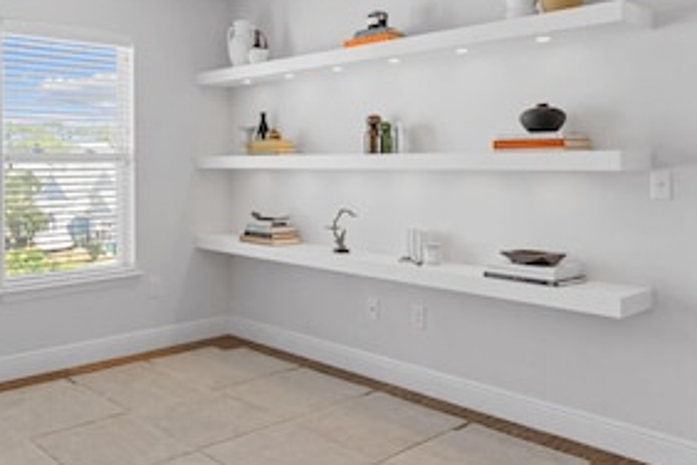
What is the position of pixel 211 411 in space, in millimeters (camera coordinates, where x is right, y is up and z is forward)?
(-727, -916, 3653)

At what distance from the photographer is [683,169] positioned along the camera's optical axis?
3.31m

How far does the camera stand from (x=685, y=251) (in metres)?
3.34

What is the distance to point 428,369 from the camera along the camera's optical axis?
13.7 ft

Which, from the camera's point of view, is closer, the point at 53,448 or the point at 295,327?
the point at 53,448

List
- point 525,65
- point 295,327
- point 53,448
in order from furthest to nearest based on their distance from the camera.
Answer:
1. point 295,327
2. point 525,65
3. point 53,448

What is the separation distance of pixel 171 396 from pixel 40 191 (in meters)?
1.48

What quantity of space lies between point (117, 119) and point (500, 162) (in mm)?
2459

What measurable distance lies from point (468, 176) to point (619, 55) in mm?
919

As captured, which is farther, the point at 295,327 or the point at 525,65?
the point at 295,327

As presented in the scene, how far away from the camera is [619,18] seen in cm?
310

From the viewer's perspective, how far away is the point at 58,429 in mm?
3269

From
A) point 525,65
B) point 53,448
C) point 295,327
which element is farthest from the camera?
point 295,327

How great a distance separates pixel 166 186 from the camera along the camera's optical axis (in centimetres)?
478

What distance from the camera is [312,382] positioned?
4.24 metres

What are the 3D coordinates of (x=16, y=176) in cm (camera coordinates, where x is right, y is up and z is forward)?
(-200, 33, 393)

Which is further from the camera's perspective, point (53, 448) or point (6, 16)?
point (6, 16)

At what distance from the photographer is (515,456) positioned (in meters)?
3.41

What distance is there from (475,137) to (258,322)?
2.08 metres

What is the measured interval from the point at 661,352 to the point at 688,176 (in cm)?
75

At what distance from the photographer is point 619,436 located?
3.55m

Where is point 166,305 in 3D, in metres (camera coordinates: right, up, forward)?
(-1.28, -0.51, 4.82)

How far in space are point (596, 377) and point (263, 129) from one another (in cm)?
247
